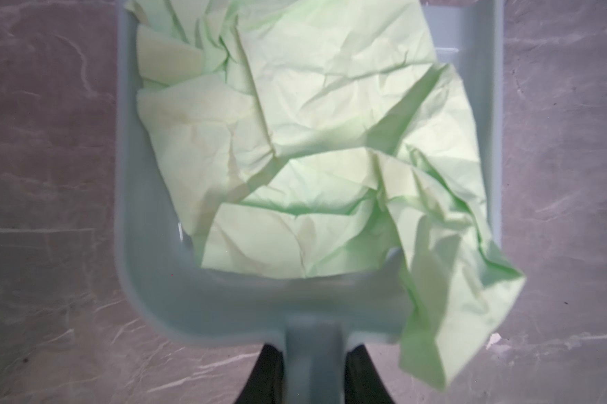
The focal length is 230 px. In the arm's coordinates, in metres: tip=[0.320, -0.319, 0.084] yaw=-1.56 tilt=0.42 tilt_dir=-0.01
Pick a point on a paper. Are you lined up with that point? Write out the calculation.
Paper: at (304, 109)
Going straight down, the gripper lands at: (310, 268)
Error right in the image ~ -0.003 m
Error up in the image ~ 0.079 m
Image right, in the arm's axes = (cos(yaw), sin(yaw)) = (cos(-1.56), sin(-1.56)) = (0.011, -1.000)
Image up, in the arm's axes = (-sin(yaw), cos(yaw)) = (1.000, 0.011)
Move = error right * image right + error up * image up = -0.003 * (0.011, -1.000) + 0.079 * (1.000, 0.011) = (0.079, 0.004) m
Target = tip + move = (0.320, -0.319) + (0.079, 0.004) = (0.399, -0.315) m
Distance to move = sqrt(0.079**2 + 0.004**2) = 0.079 m
Lined up (within 0.02 m)? 0.079 >= 0.02, so no
